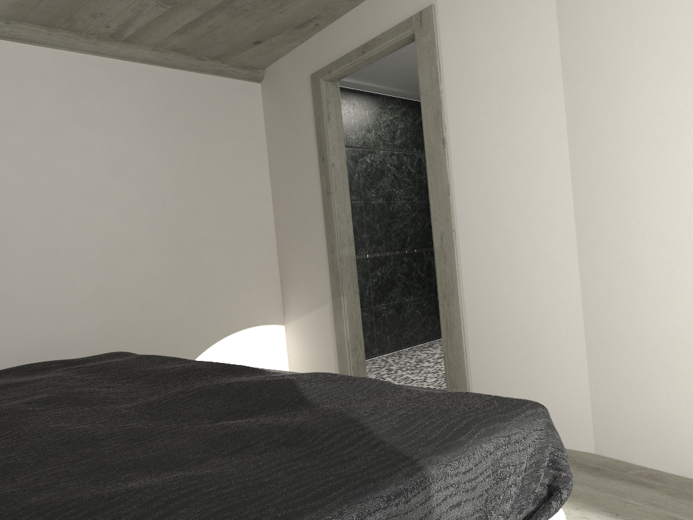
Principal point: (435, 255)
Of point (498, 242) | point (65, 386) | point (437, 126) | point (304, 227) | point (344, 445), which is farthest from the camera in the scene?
point (304, 227)

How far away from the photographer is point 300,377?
64.9 inches

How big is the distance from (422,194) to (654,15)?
176 inches

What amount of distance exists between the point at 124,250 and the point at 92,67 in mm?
1318

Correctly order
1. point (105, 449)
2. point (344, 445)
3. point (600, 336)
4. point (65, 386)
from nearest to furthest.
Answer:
point (344, 445) < point (105, 449) < point (65, 386) < point (600, 336)

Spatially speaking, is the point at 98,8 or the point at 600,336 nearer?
the point at 600,336

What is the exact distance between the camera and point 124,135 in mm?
4356

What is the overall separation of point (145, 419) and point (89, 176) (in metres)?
3.38

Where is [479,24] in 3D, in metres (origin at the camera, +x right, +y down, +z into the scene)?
(0.24, -1.26, 3.24)

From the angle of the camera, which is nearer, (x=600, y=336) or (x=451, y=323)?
(x=600, y=336)

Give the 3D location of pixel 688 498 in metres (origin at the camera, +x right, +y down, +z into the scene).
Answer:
(1.04, 1.00, 2.42)

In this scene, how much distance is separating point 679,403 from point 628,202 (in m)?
0.93

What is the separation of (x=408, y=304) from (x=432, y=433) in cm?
548

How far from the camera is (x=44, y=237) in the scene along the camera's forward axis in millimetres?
3929

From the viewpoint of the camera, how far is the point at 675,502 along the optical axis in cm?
240

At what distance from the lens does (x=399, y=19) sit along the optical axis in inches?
145

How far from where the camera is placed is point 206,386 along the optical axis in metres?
1.61

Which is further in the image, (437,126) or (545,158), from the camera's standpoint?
(437,126)

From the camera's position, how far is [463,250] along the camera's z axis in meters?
3.43

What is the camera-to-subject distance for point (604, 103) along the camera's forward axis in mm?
2775

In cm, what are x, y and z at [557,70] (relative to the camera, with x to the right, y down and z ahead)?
(61, -93, 296)

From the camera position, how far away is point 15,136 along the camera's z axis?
3840 millimetres

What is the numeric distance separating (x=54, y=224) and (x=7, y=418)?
300cm
